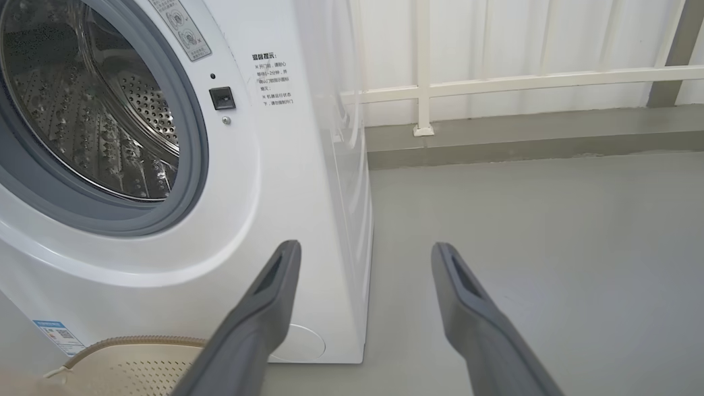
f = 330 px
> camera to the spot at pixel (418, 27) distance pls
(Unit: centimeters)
97.3 centimeters
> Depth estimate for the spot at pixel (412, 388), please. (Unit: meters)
0.521 meters
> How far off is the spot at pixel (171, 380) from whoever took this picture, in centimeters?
52.1 centimeters
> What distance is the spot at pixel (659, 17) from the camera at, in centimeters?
94.9 centimeters
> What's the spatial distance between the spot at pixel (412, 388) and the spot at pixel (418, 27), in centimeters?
93.6 centimeters
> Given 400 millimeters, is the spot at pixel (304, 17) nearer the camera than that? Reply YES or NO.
YES
